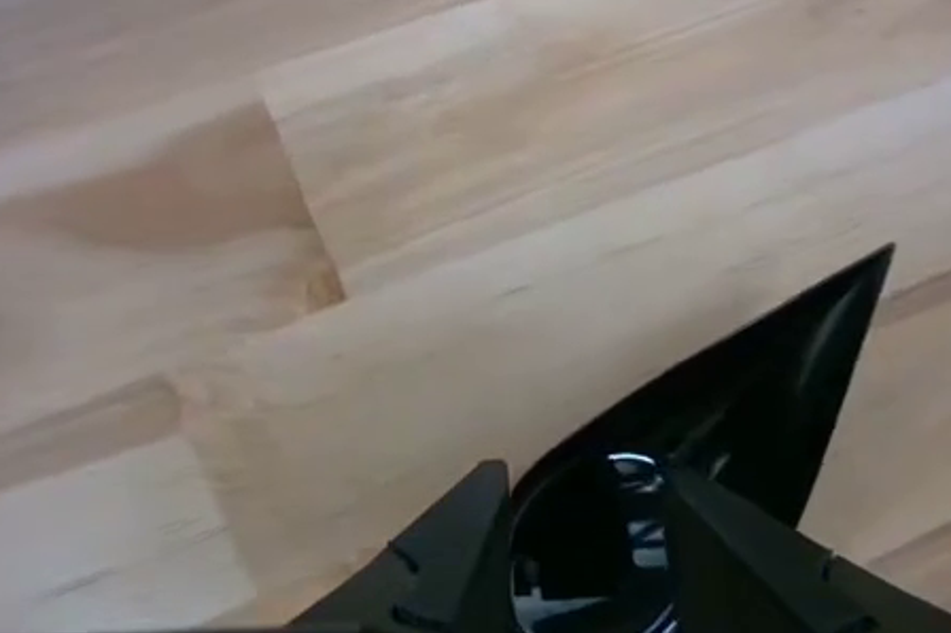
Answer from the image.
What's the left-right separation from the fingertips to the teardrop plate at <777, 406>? 3.2 cm right
